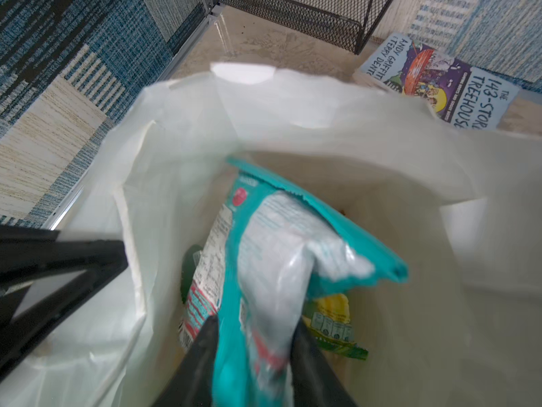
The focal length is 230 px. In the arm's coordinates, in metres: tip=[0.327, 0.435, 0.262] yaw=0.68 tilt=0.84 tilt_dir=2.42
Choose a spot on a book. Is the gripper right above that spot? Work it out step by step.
Book: pixel (470, 96)
Going straight down, the gripper lands at: (251, 331)
Error right in the picture ≈ 0.284 m
Error up in the picture ≈ 0.255 m
Picture right, in the arm's axes = (cos(yaw), sin(yaw)) = (cos(0.68), sin(0.68)) = (0.778, 0.629)
Picture up, in the arm's axes = (-sin(yaw), cos(yaw)) = (-0.629, 0.778)
Move = error right × picture right + error up × picture up = 0.284 × (0.778, 0.629) + 0.255 × (-0.629, 0.778) = (0.061, 0.377) m
Target = tip + move = (0.327, 0.435) + (0.061, 0.377) = (0.388, 0.812) m
Length of the move = √(0.061² + 0.377²) = 0.382 m
Lined up (within 0.02 m)? 0.382 ≥ 0.02, so no
